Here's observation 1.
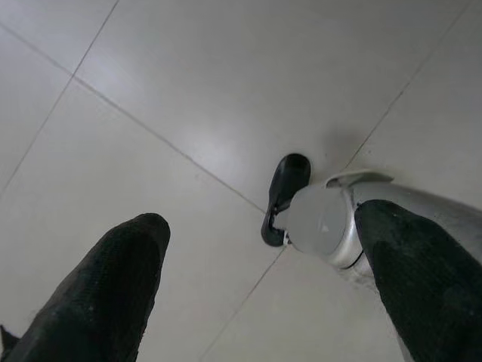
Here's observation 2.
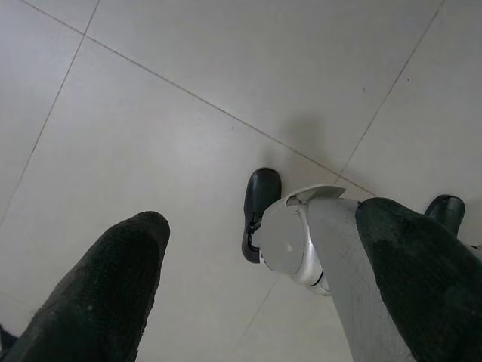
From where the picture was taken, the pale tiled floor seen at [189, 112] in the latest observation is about 59.1 centimeters away.
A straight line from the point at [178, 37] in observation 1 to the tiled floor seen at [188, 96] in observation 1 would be 11.6 centimeters long.
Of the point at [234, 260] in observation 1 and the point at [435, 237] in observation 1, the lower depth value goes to the point at [435, 237] in observation 1.
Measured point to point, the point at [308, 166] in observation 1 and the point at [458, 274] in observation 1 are 53.0 centimeters apart.
